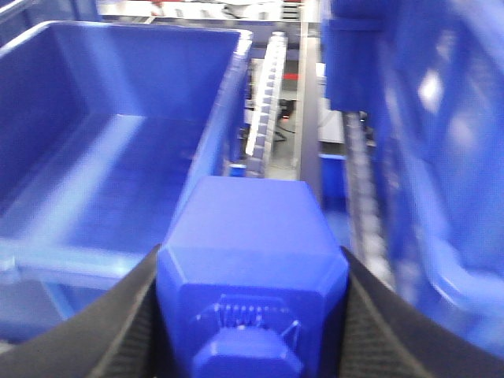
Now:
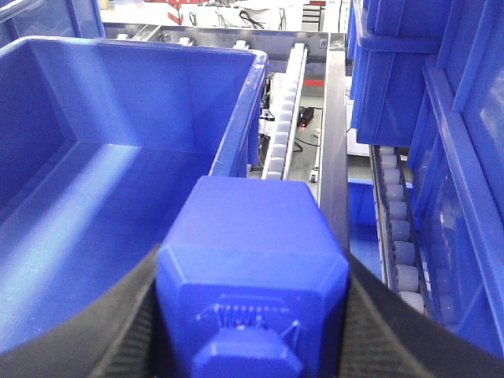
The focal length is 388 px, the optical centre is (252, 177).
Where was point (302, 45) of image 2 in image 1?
[279, 33]
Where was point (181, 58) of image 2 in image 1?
[179, 38]
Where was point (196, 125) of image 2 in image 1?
[193, 96]
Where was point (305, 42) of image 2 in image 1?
[283, 30]
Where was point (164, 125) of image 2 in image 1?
[165, 97]
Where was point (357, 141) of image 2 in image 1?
[328, 108]
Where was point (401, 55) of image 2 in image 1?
[359, 33]
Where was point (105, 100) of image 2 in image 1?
[114, 76]
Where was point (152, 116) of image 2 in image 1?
[155, 89]
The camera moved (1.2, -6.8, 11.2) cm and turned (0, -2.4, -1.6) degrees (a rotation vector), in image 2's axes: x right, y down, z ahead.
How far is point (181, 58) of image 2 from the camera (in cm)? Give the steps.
Same point in image 1: (179, 38)
Lens distortion: small
Without the rotation = (179, 38) rotated by (0, 2.4, 1.6) degrees = (200, 37)
Parallax in y = 37 - 58 = -21 px
Pixels from centre = 37 - 177 = -140 px
Depth = (focal length · move down - pixels from centre · move ahead) / parallax = (388 · (-6.8) - (-140) · 11.2) / (-21) = (-2638.4 - (-1568)) / (-21) = -1070.4 / (-21) = 51.0 cm
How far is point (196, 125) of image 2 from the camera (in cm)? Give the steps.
Same point in image 1: (193, 96)
Lens distortion: small
Without the rotation = (193, 96) rotated by (0, 2.4, 1.6) degrees = (212, 95)
Parallax in y = 95 - 125 = -30 px
Pixels from centre = 95 - 177 = -82 px
Depth = (focal length · move down - pixels from centre · move ahead) / parallax = (388 · (-6.8) - (-82) · 11.2) / (-30) = (-2638.4 - (-918.4)) / (-30) = -1720 / (-30) = 57.3 cm
